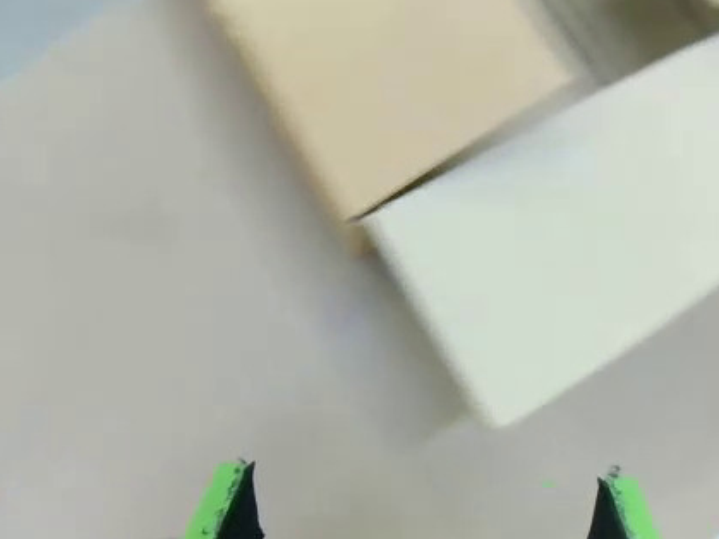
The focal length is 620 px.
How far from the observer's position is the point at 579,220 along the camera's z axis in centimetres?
30.3

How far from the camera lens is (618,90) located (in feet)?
1.04

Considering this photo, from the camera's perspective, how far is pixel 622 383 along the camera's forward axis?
40.2cm

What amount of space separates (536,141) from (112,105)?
29.5 centimetres

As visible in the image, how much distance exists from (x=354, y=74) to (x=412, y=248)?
0.303ft

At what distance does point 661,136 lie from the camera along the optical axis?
0.31m

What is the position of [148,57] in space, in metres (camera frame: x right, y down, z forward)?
(-0.155, -0.158, 0.424)

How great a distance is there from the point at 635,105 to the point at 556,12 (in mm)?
156

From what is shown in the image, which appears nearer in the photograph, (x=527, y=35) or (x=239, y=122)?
(x=527, y=35)

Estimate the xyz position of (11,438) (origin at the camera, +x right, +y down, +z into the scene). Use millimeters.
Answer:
(-248, 114, 382)

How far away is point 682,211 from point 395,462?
0.23 metres

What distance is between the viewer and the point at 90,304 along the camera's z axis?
39.8cm

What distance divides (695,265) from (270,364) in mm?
264

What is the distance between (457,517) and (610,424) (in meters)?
0.12

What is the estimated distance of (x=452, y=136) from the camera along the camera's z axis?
0.29m

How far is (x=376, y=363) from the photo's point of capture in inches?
15.61

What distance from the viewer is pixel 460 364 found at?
0.937ft

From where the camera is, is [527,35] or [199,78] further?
[199,78]

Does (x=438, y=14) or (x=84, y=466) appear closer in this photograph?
(x=438, y=14)

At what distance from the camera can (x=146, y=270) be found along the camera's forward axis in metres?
0.40

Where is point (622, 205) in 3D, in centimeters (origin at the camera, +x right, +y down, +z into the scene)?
(13.7, -3.6, 30.5)
